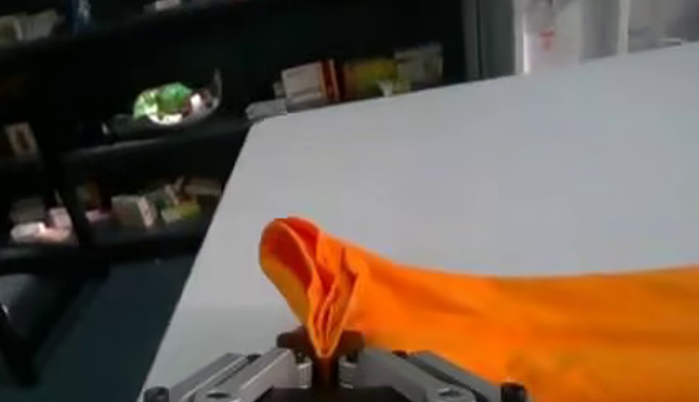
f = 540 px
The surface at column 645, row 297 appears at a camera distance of 28.9 centimeters.
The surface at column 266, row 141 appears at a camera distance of 58.0 centimeters.
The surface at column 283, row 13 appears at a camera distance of 179.5 centimeters.
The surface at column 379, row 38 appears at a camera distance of 183.8 centimeters.
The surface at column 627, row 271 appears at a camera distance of 31.0 centimeters.
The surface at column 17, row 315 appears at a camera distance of 174.3 centimeters.
